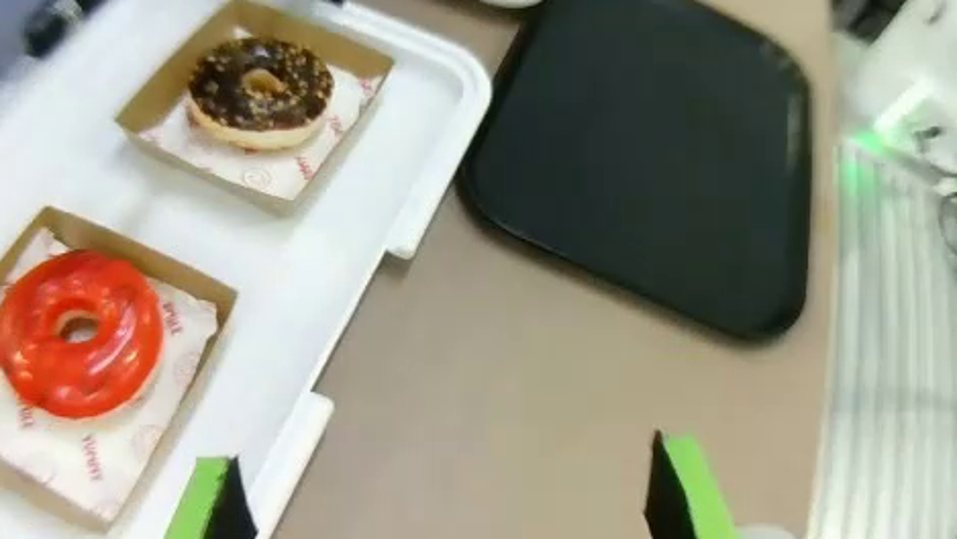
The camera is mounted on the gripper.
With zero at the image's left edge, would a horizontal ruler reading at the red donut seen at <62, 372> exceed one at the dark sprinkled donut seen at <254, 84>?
No.

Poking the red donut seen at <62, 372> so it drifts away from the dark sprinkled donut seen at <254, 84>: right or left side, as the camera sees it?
Right.

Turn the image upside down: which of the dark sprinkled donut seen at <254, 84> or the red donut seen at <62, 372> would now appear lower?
The dark sprinkled donut.

